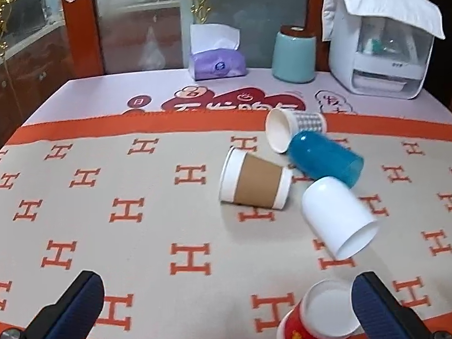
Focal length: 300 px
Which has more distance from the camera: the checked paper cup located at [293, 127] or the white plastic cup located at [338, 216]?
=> The checked paper cup.
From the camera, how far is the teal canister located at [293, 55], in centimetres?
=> 64.7 cm.
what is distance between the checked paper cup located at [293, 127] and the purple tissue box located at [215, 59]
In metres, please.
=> 0.358 m.
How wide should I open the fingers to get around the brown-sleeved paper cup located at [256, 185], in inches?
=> 3.4 in.
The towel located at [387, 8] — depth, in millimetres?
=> 491 mm.
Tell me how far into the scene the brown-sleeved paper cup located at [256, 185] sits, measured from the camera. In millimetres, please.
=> 357 mm.
